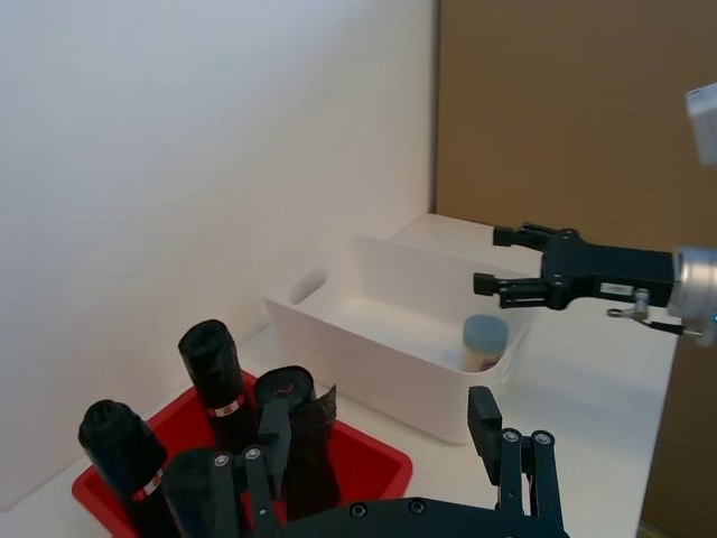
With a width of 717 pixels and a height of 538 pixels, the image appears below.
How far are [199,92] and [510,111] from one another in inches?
21.10

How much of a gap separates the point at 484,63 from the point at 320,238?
423 millimetres

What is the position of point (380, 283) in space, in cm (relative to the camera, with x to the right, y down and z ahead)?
(2.9, 2.9, 65.6)

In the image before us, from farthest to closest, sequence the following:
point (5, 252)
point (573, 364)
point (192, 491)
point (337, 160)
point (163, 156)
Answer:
point (337, 160)
point (573, 364)
point (163, 156)
point (5, 252)
point (192, 491)

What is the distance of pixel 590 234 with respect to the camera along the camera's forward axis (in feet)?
2.54

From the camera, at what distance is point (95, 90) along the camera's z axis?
1.310 ft

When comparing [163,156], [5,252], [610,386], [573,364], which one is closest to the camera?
[5,252]

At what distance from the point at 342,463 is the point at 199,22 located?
1.536 feet

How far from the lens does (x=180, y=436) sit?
44.1cm

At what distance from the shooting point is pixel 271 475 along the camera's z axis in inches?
5.97

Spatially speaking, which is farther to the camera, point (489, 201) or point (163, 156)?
point (489, 201)

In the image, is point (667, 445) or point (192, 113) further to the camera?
point (667, 445)

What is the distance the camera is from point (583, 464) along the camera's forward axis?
428 mm

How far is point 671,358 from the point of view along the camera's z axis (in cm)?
54.1

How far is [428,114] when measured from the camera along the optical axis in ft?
2.88

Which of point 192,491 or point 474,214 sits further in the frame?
point 474,214

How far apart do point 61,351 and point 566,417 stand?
1.725ft

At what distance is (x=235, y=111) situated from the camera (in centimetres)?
52.3

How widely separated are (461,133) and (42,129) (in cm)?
68.0

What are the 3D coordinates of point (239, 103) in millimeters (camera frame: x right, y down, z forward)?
(-145, -191, 525)

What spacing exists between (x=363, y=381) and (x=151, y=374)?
0.25m

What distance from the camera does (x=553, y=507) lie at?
13.6 centimetres

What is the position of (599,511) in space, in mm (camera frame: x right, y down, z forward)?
(212, 220, 388)
